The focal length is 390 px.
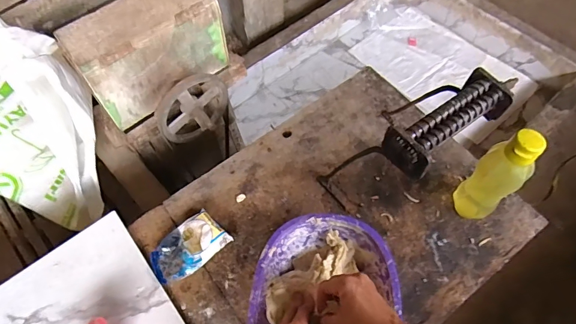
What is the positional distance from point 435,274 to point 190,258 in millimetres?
415

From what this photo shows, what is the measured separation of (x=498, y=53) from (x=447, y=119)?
174.6cm

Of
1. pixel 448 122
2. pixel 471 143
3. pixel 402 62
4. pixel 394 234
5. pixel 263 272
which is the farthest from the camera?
pixel 402 62

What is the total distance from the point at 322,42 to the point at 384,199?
1.401 m

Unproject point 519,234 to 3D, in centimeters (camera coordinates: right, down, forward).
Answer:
(40.9, 12.9, 68.7)

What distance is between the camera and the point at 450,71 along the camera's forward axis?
75.34 inches

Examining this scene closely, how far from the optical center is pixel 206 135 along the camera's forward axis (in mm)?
1204

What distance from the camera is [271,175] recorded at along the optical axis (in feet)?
2.509

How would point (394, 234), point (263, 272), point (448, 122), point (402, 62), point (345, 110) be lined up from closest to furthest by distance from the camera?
1. point (448, 122)
2. point (263, 272)
3. point (394, 234)
4. point (345, 110)
5. point (402, 62)

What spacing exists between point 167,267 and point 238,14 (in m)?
1.573

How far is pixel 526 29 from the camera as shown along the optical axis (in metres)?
1.805

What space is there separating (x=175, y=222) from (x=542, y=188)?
1.689 meters

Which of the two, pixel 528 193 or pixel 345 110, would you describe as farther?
pixel 528 193

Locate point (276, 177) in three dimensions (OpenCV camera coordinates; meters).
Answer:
(-0.022, 0.031, 0.762)

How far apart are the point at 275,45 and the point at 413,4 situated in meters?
0.893

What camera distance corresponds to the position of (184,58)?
39.56 inches

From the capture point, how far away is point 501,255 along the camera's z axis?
2.200 ft

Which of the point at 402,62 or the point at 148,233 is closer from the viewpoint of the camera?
the point at 148,233

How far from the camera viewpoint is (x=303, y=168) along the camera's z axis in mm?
771

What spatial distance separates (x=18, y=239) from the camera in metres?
1.117

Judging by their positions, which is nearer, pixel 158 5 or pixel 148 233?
pixel 148 233

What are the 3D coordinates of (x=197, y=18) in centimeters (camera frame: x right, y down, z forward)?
(-21.4, -33.7, 94.6)

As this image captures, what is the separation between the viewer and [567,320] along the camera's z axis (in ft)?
4.769
